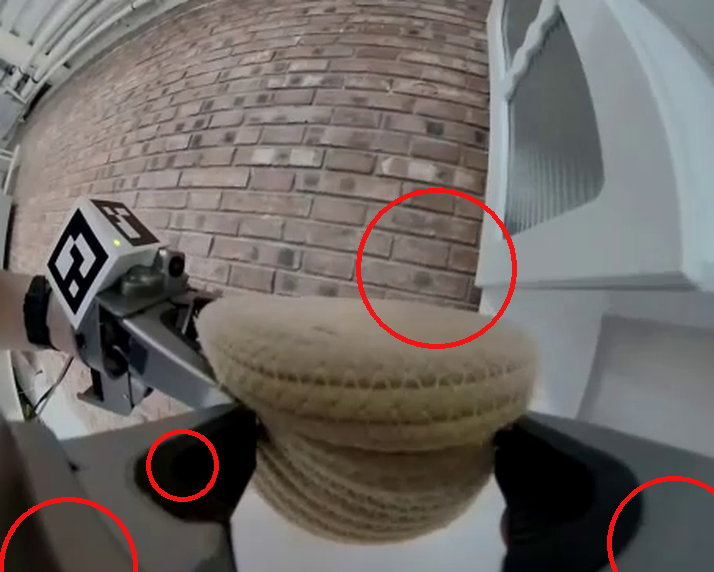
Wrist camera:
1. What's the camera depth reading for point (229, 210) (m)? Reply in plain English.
Roughly 0.536 m.
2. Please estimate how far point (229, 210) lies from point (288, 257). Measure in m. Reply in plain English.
Approximately 0.204 m.
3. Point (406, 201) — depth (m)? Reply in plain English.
0.478 m or so.
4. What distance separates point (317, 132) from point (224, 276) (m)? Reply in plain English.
Best guess: 0.402 m.
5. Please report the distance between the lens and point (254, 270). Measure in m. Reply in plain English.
Roughly 0.524 m.
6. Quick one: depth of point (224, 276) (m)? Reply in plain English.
Point (224, 276) sits about 0.536 m away.
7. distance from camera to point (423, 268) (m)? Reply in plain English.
Looks like 0.474 m.
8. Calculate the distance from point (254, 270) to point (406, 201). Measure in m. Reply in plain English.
Somewhere around 0.369 m.
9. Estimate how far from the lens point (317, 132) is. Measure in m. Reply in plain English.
Its depth is about 0.504 m.
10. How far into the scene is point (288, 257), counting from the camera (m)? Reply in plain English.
Maybe 0.512 m.
